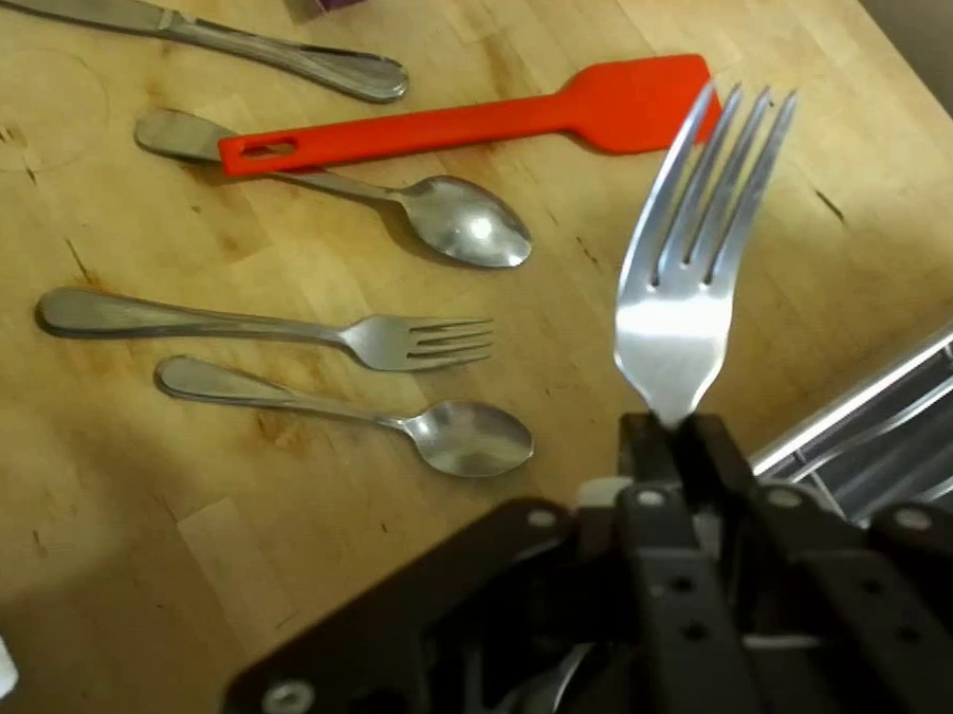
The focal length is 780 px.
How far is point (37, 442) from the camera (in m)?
0.328
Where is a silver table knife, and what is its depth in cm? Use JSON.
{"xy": [266, 52], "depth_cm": 38.7}
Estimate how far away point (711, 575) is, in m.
0.100
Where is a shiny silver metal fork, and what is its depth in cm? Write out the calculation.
Position in the image: (676, 345)
Edge pixels: (633, 230), (740, 261)
Size in pixels = √((740 − 633)² + (261 − 230)²) = 111 px
Real size ≈ 2.3 cm
Depth = focal length × real size ÷ size in pixels = 780 × 2.3 ÷ 111 = 16.2 cm
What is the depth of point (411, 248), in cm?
37.8
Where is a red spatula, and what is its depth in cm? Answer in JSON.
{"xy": [468, 121], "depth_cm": 39.1}
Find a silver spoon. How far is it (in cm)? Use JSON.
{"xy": [465, 436], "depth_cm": 34.3}
